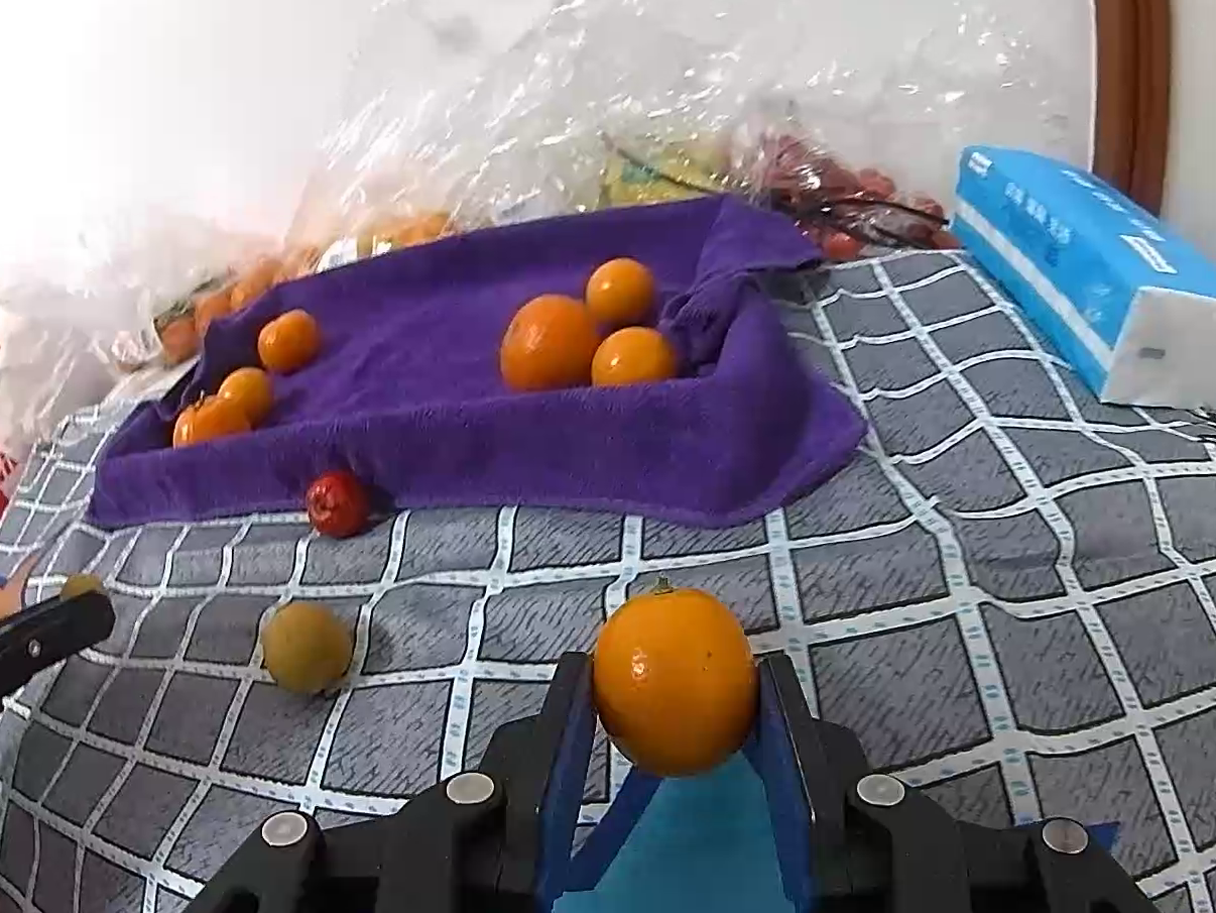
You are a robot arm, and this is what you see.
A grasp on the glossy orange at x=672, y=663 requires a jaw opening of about 2.8 centimeters.
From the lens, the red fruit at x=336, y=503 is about 19.6 centimeters away.
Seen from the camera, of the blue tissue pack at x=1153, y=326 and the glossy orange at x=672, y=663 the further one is the blue tissue pack.
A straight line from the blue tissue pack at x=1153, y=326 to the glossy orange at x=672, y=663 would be 21.1 centimeters long.
